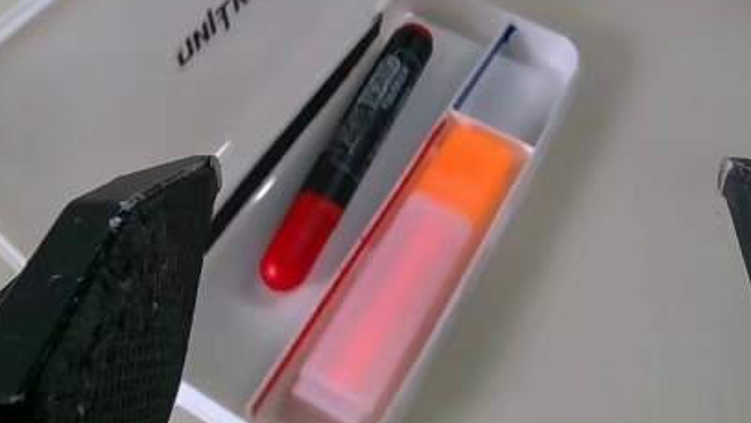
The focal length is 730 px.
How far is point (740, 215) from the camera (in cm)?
9.7
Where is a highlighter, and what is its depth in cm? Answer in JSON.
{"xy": [405, 283], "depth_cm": 24.0}
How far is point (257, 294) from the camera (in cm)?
24.8
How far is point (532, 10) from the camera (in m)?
0.341
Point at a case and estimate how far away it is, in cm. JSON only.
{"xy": [220, 28], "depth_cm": 24.1}
